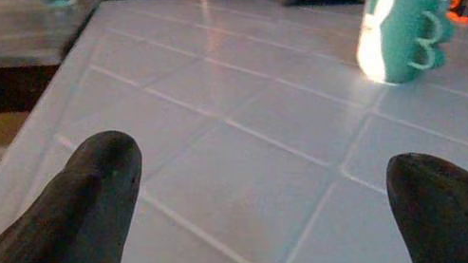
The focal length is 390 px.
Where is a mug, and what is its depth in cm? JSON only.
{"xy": [401, 32], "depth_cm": 36.6}
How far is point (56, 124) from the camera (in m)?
0.312
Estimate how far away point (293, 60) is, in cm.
45.7
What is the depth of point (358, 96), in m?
0.374
